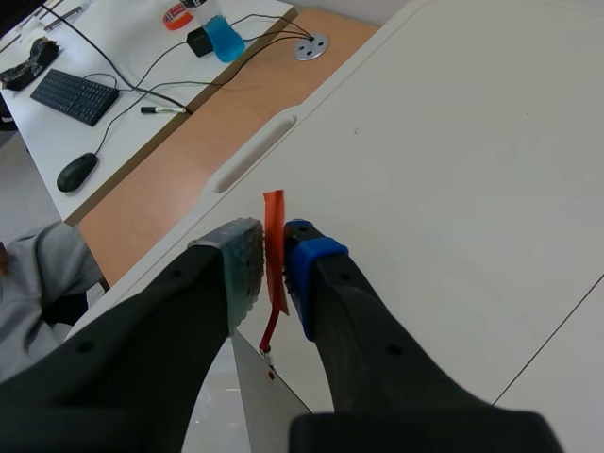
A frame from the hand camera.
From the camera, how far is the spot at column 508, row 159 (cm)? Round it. The spot at column 508, row 159 lies at roughly 26cm from the camera.
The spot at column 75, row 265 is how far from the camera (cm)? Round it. Measured from the camera, the spot at column 75, row 265 is 106cm away.
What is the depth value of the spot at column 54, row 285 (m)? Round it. The spot at column 54, row 285 has a depth from the camera of 1.04m.
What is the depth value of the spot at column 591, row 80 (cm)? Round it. The distance from the camera to the spot at column 591, row 80 is 26cm.
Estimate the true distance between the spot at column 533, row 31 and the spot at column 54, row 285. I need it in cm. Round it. Measured point to point, the spot at column 533, row 31 and the spot at column 54, row 285 are 122cm apart.
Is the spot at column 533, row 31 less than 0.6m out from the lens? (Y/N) Y
